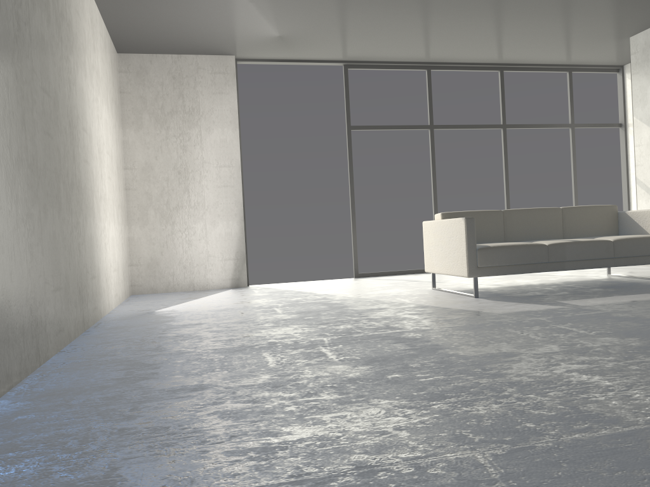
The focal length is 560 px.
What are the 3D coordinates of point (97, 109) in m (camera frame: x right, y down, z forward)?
(-1.77, -1.04, 4.37)

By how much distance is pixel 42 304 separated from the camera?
257 cm

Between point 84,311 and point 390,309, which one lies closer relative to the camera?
point 84,311

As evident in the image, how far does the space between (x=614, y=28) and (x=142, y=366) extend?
19.1ft

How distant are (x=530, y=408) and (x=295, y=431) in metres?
0.65

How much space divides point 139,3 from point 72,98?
5.24 ft

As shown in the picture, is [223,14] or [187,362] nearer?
[187,362]

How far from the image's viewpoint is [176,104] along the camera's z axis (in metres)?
5.92

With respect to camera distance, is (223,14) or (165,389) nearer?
(165,389)

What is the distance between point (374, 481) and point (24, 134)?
2.13m

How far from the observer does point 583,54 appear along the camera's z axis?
6.66 metres

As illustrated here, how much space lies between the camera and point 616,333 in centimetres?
255

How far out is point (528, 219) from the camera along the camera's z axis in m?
4.83

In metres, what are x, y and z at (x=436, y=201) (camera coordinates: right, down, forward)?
(1.33, -0.50, 6.74)

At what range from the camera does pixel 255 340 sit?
2835 millimetres

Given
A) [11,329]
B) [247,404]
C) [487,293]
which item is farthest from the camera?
[487,293]

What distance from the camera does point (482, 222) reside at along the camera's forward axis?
15.5ft

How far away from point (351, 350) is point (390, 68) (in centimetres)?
490

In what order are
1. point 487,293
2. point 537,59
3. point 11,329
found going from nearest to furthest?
point 11,329 → point 487,293 → point 537,59

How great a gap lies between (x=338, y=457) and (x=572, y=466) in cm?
50

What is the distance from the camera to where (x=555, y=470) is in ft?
3.83

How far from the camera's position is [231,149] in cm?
605

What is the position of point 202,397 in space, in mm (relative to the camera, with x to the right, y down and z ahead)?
(-401, 507, 1845)
